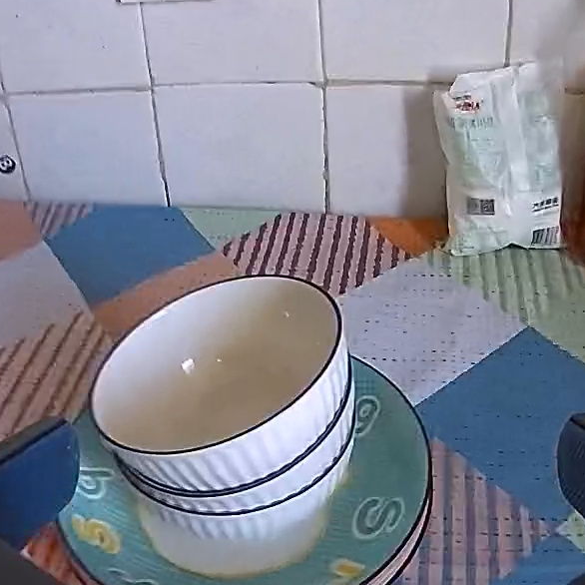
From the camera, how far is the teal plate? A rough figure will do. Around 354 mm.
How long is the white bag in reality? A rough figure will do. It comes to about 137 mm.
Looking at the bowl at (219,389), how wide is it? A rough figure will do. 111 mm
